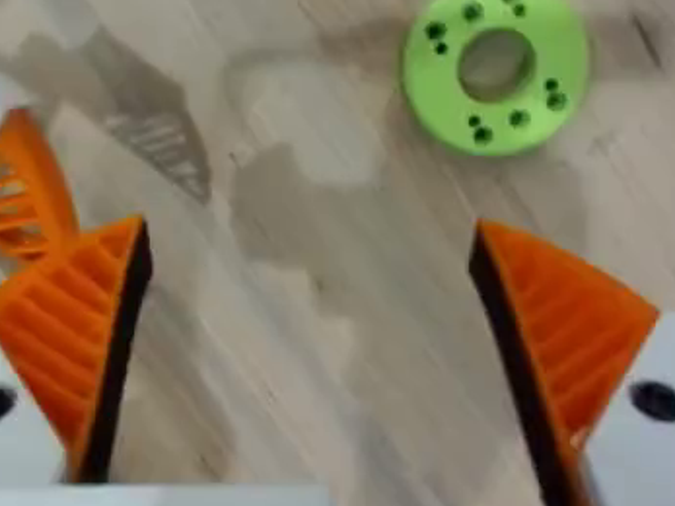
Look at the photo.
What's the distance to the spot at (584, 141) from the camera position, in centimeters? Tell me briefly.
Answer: The camera is separated from the spot at (584, 141) by 38.4 cm.
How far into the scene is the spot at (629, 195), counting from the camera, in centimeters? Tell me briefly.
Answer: Measured from the camera, the spot at (629, 195) is 39.2 cm away.
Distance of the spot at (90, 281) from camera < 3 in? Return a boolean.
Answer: false
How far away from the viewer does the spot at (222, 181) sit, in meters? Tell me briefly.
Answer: The camera is separated from the spot at (222, 181) by 0.398 m.
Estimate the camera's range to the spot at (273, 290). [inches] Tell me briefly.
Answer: The distance from the camera to the spot at (273, 290) is 16.4 in.
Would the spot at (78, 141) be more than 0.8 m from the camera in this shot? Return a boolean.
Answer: false
